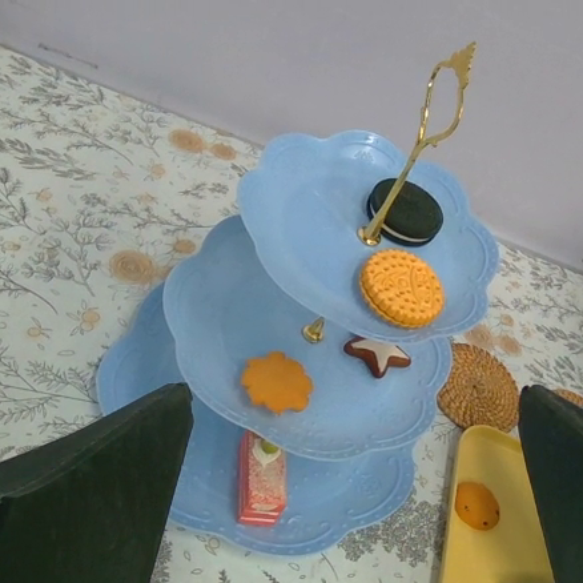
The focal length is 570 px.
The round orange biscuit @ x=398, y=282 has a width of two inches.
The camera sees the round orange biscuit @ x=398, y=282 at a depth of twelve inches.
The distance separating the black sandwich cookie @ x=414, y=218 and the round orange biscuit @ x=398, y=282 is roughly two inches.
